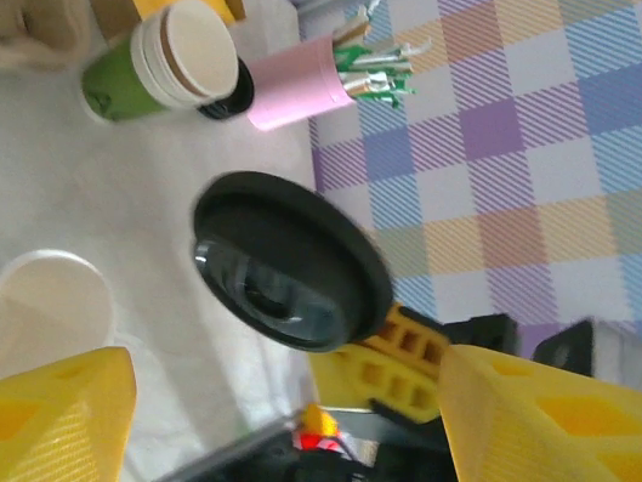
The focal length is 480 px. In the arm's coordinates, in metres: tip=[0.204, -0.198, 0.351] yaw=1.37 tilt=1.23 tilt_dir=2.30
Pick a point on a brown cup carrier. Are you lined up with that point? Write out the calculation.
Brown cup carrier: pixel (12, 3)
Spot straight below the gripper: left of the picture
Gap right in the picture ≈ 0.059 m
Gap up in the picture ≈ 0.298 m
Picture right, in the arm's axes = (cos(yaw), sin(yaw)) = (cos(1.37), sin(1.37)) = (0.199, 0.980)
Picture up, in the arm's axes = (-sin(yaw), cos(yaw)) = (-0.980, 0.199)
Move = gap right · picture right + gap up · picture up = 0.059 · (0.199, 0.980) + 0.298 · (-0.980, 0.199) = (-0.280, 0.117) m
Goal = tip + move = (0.204, -0.198) + (-0.280, 0.117) = (-0.076, -0.081) m
Distance to move = √((-0.280)² + 0.117²) = 0.303 m
Lined up (within 0.02 m)? 0.303 ≥ 0.02, so no
